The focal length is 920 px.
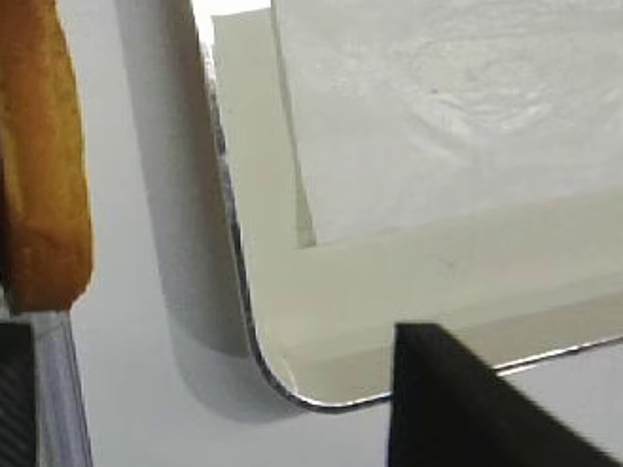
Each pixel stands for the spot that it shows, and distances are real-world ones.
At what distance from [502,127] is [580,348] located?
8.3 centimetres

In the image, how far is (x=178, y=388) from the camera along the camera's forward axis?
31.2 cm

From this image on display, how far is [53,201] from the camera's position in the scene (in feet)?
0.65

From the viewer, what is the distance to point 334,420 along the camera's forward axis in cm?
33.2

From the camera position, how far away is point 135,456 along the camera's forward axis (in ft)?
1.01

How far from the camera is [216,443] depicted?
0.32m

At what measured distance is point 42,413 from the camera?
296 mm

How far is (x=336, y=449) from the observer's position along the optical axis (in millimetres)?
332

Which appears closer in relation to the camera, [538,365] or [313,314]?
[313,314]

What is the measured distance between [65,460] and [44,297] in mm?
102

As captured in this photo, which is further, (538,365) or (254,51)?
(538,365)

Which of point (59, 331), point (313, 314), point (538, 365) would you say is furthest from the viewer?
point (538, 365)

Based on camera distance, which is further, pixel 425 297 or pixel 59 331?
pixel 425 297

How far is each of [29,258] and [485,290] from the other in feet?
0.63

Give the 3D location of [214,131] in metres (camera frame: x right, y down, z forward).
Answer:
(-0.030, -0.032, 0.290)

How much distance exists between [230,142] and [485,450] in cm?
23.0

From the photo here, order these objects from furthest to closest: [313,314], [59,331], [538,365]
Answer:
[538,365], [313,314], [59,331]

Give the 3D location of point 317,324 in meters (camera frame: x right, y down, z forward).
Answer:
(0.002, 0.031, 0.324)

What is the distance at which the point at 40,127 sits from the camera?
19.2 centimetres

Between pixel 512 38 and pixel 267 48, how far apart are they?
93mm

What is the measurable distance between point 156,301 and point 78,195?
111mm

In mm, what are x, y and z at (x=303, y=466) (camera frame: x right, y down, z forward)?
(-3, 80, 329)

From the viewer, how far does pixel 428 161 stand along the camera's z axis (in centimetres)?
33.7
